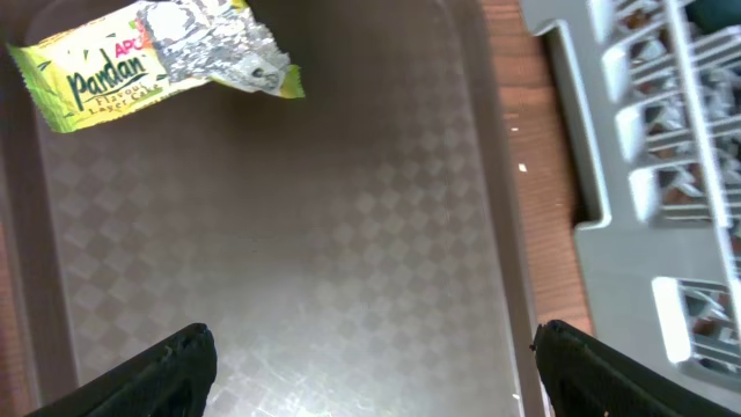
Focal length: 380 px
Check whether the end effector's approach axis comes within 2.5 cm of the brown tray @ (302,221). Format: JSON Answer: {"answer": false}
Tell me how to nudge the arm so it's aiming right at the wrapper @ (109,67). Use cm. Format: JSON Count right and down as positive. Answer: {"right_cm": -15.0, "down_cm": -5.1}
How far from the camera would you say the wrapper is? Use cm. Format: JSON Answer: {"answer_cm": 21.2}
